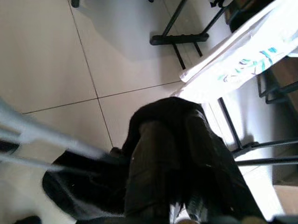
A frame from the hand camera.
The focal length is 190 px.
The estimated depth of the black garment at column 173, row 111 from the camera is 8.7 centimetres.
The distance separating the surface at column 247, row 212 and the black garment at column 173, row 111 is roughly 4.7 centimetres.
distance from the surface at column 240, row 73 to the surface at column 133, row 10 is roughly 62.8 centimetres
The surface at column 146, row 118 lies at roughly 8.6 centimetres from the camera.
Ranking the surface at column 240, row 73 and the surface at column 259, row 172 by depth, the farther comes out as the surface at column 259, row 172.
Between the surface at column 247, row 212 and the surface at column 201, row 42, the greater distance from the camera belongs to the surface at column 201, row 42.
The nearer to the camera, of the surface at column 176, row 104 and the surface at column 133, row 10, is the surface at column 176, row 104.
